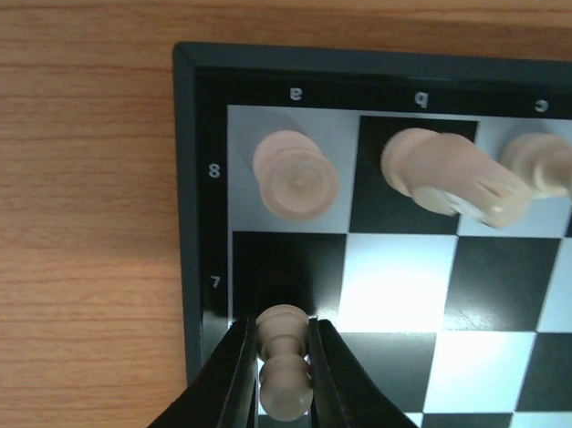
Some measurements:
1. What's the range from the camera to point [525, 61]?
3.5 in.
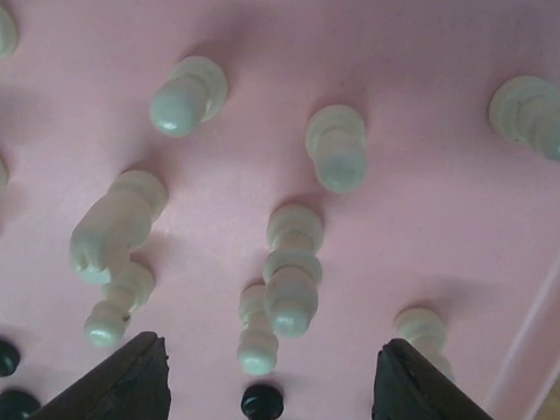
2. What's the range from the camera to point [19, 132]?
5.1 in.
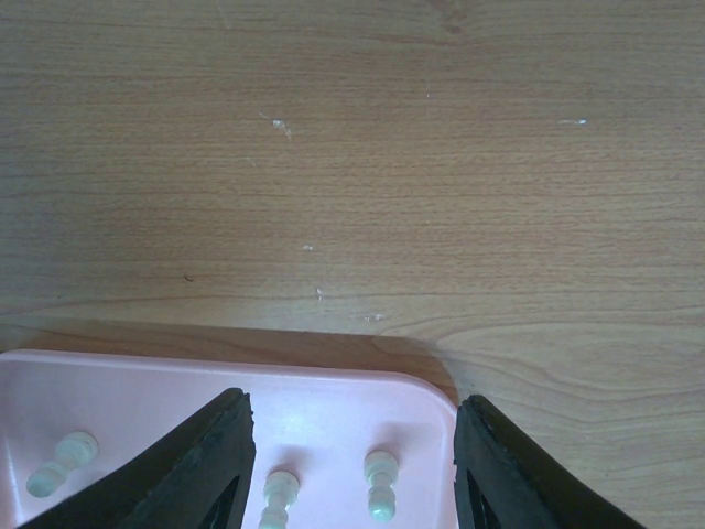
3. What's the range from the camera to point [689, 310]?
6.6 in.
